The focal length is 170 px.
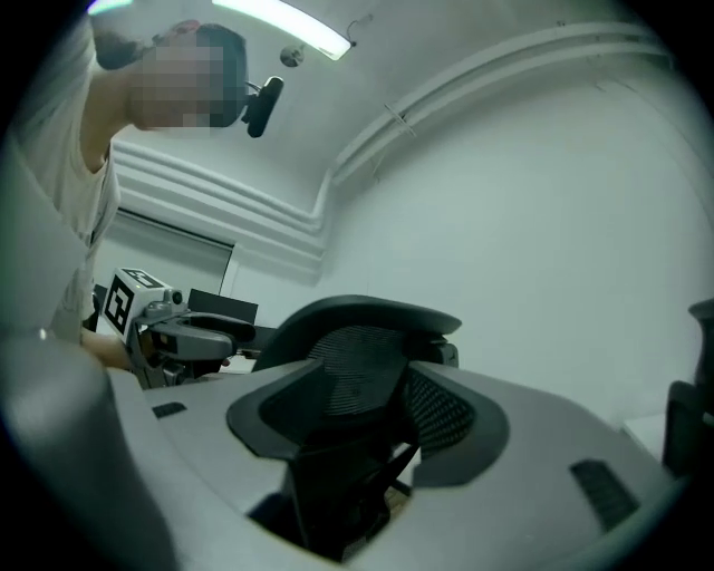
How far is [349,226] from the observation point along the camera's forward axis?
1.884 meters

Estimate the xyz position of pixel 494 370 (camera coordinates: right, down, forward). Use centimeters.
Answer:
(62.9, 41.0, 60.0)

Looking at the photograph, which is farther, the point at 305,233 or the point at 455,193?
the point at 305,233

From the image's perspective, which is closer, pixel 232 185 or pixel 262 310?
pixel 232 185

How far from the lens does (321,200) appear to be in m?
1.628

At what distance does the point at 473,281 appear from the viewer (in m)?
0.796

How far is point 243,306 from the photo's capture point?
1.264m

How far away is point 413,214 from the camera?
1.237 metres

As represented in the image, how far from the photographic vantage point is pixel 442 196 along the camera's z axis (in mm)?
1071

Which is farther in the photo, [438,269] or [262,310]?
[262,310]

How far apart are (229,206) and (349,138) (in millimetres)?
1542

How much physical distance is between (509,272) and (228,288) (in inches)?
85.03

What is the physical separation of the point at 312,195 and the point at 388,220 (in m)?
1.143

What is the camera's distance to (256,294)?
159.8cm

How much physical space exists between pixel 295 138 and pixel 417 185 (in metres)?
1.676

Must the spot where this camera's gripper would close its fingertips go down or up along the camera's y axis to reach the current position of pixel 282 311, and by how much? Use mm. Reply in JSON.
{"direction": "down", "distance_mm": 277}

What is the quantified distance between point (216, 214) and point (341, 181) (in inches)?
58.37

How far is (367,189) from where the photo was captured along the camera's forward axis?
1.836 metres

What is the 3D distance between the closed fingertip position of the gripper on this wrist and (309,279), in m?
2.005

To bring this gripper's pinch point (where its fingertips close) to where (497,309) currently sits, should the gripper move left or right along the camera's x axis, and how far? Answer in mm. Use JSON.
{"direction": "right", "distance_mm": 672}

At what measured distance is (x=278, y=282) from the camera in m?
1.766

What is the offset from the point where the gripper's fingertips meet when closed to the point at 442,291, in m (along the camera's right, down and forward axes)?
(0.492, 0.001, 0.812)

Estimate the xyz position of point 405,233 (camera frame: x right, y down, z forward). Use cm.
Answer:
(36.1, -37.7, 125.1)

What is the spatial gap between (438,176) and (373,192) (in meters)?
0.787

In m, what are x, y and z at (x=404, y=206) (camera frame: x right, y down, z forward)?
(0.385, -0.638, 1.327)
